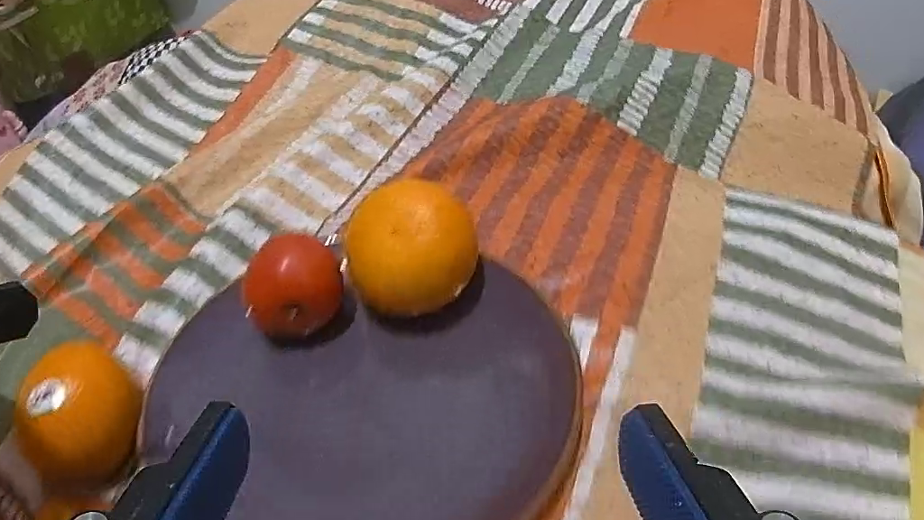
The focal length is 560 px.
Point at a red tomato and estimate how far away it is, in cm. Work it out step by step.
Location: (293, 284)
Endpoints: (282, 233), (303, 340)
Size in the image = sqrt((303 - 282)^2 + (340 - 233)^2) = 109 px
True size ≈ 5.1 cm
Depth = focal length * true size / size in the image = 560 * 5.1 / 109 = 26.2 cm
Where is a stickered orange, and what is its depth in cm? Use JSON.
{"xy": [76, 408], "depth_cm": 19.3}
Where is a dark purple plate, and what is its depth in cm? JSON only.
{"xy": [429, 421], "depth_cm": 22.7}
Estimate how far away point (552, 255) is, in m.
0.284
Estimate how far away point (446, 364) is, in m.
0.248
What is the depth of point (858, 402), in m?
0.193
